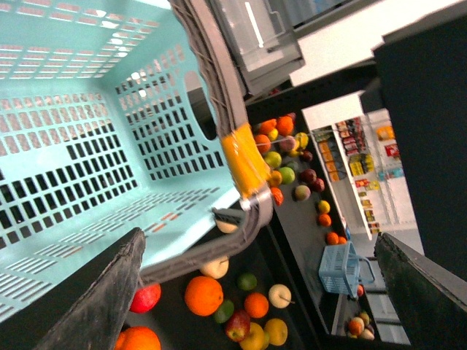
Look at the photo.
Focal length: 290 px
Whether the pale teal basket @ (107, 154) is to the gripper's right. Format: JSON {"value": false}
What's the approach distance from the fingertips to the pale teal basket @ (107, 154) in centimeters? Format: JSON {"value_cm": 33.9}
